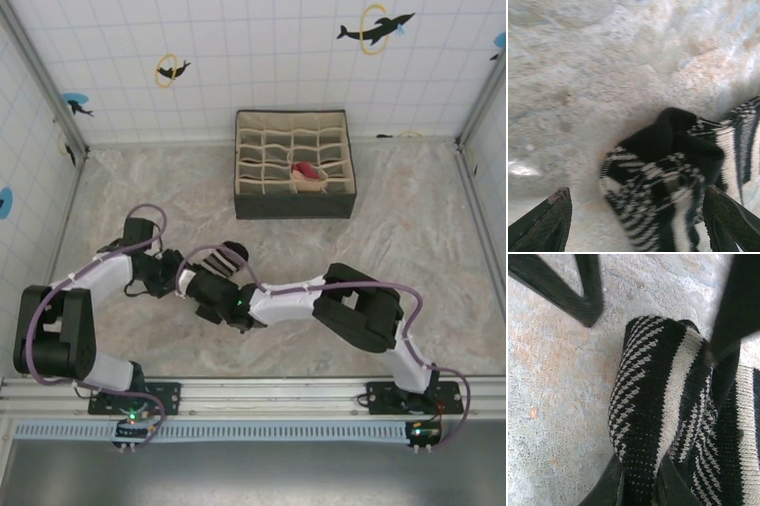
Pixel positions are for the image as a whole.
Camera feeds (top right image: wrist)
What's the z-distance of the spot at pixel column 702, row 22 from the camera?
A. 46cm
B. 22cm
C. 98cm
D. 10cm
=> D
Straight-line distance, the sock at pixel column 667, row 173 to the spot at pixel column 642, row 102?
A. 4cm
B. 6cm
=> A
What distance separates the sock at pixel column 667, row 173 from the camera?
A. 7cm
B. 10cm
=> B
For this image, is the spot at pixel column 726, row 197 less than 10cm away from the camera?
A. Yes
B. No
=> A
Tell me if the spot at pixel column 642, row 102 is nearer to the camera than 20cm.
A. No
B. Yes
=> B
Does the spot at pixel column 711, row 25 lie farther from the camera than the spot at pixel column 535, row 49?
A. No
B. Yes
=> B
